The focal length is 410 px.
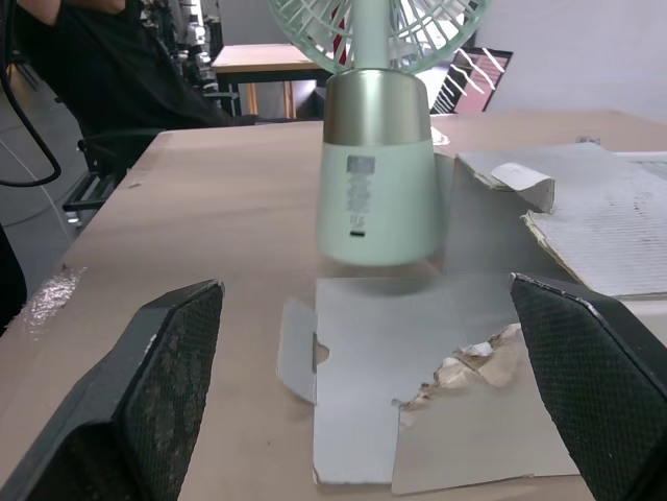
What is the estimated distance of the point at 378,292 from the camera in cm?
26.2

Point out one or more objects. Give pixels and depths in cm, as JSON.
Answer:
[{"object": "table", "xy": [229, 219], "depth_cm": 36.1}]

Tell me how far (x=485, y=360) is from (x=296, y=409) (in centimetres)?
9.8

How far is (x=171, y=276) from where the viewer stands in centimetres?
28.6

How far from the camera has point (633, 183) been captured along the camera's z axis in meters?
0.195

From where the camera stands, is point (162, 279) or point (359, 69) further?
point (162, 279)

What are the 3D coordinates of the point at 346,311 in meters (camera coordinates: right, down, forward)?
(0.009, 0.036, 0.246)

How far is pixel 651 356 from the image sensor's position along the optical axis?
6.2 cm

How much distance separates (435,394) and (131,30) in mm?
1225

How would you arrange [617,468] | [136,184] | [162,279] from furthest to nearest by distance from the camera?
1. [136,184]
2. [162,279]
3. [617,468]

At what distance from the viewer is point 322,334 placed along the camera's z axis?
0.749 ft

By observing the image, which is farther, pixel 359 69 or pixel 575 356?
pixel 359 69

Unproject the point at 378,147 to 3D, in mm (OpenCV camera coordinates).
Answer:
(26, -57, 229)

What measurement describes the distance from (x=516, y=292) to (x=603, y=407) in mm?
36

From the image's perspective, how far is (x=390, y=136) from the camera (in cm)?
22.9

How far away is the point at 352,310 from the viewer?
247mm

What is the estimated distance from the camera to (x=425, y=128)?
24.1 centimetres

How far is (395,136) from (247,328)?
136 mm
